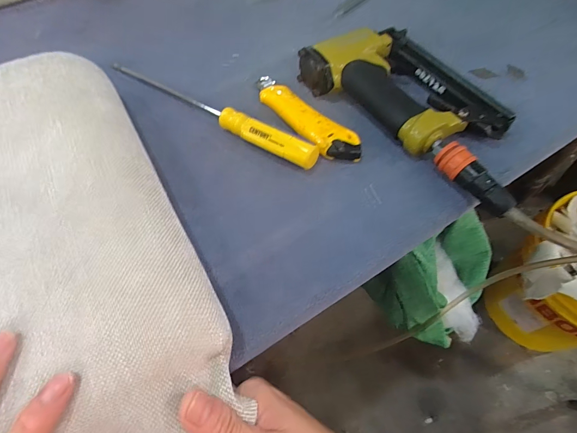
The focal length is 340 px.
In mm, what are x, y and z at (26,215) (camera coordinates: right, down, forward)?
(-191, -1, 250)

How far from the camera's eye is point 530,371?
930mm

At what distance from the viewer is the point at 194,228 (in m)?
0.310

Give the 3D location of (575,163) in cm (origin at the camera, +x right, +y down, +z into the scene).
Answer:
(96.7, -17.8, 113.7)

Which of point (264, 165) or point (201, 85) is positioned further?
point (201, 85)

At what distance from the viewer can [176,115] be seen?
386mm

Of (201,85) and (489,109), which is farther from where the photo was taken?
(201,85)

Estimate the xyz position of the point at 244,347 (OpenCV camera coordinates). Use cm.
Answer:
(-3.3, 9.9, 25.8)

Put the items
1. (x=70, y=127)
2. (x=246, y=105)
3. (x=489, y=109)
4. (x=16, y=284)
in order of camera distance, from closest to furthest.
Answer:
(x=16, y=284) < (x=70, y=127) < (x=489, y=109) < (x=246, y=105)

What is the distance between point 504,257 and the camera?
1093 mm

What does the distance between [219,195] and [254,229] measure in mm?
52

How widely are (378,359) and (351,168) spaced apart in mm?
783

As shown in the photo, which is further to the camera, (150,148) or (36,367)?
(150,148)

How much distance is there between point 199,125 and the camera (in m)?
0.376

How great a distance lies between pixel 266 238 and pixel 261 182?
6.2cm

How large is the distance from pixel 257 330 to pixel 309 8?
45.1 centimetres

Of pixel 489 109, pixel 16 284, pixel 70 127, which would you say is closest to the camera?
pixel 16 284

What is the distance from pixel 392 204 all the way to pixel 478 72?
0.223 metres

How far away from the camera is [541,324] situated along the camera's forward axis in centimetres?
83.7

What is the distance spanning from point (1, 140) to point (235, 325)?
24.9 centimetres

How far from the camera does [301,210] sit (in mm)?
320

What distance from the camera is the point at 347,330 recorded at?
97.2cm

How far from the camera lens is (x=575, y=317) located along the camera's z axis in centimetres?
71.8
